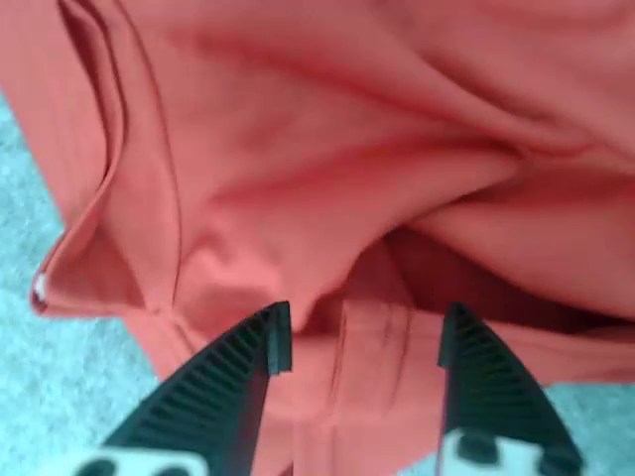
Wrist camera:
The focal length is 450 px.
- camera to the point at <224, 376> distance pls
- I'd estimate 3.9 in.
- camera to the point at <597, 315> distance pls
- I'd estimate 6.0 in.
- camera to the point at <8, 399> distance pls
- I'd estimate 7.7 in.
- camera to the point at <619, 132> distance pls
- I'd estimate 5.4 in.
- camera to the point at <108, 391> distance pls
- I'd estimate 7.5 in.
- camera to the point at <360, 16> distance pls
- I'd estimate 5.4 in.
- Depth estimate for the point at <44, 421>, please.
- 7.8 in from the camera.
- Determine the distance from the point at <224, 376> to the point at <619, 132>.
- It comes to 5.4 in.
